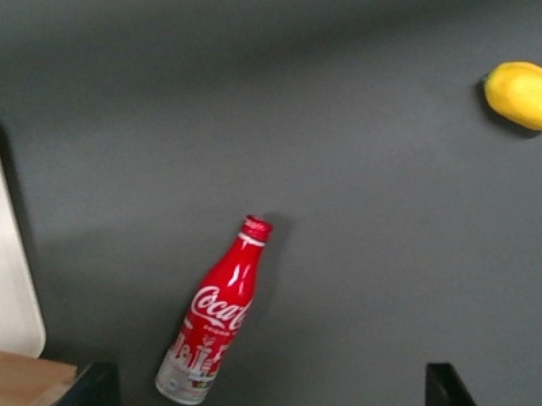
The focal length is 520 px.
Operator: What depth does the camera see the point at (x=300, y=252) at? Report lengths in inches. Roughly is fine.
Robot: Approximately 21 in.
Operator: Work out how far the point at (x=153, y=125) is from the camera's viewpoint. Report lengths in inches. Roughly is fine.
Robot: It's 20 in away.
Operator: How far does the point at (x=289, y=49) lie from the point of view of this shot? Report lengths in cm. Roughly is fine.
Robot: Maybe 50 cm.
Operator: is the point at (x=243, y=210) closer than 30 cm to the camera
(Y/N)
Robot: N
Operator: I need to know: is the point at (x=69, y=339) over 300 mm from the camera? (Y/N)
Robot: Y
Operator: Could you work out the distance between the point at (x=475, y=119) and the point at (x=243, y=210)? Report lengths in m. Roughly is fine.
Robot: I'd say 0.24 m.
